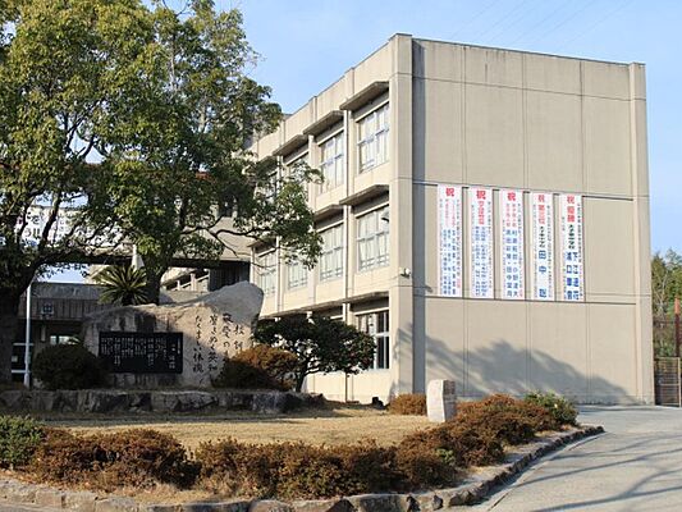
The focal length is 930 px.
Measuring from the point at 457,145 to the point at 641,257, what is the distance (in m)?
7.71

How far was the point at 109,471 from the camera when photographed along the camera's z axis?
9818mm

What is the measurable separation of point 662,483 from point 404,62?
71.1 ft

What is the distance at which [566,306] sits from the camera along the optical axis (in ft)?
105

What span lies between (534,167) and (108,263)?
14.8 metres

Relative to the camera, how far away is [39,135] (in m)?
16.9

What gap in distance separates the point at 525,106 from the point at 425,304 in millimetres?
7888

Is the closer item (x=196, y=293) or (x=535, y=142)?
(x=535, y=142)

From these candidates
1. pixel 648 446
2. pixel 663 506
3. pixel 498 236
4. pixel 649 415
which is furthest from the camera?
pixel 498 236

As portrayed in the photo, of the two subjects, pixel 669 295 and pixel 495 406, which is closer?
pixel 495 406

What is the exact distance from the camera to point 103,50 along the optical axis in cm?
1865

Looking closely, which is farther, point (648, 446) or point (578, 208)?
point (578, 208)

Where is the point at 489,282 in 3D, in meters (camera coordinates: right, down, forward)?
(5.00, 0.88, 31.40)

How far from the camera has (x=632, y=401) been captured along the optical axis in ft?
106

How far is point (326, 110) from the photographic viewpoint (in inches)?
1468

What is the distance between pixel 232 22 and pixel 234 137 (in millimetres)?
3157

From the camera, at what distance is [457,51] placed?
3189 centimetres

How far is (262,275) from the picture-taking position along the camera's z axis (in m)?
45.9

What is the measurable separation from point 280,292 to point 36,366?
74.2 feet

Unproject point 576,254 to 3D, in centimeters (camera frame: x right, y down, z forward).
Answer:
(816, -7, 3234)

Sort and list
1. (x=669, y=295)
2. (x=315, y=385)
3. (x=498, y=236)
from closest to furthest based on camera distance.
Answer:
(x=498, y=236) → (x=315, y=385) → (x=669, y=295)

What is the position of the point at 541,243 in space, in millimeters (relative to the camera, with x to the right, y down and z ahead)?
(6904, -418, 32053)

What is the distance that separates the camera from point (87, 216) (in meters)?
19.1
